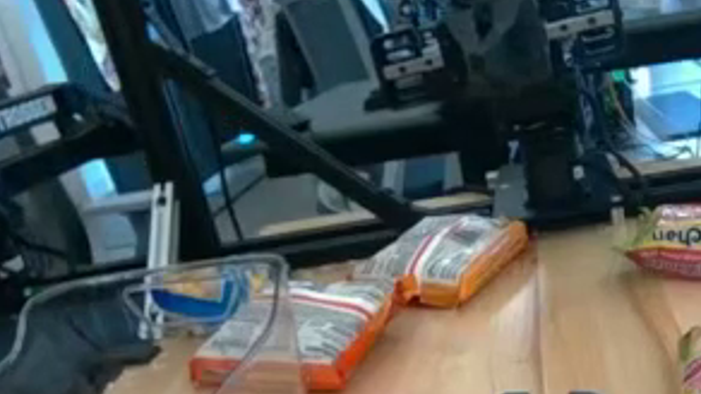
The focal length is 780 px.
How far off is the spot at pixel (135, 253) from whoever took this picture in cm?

89.1cm.

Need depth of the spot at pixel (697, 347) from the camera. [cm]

40.6cm.

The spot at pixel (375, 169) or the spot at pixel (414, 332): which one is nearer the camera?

The spot at pixel (414, 332).

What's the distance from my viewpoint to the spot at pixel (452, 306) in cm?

60.7cm.

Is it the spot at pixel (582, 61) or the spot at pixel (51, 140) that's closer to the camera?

The spot at pixel (582, 61).

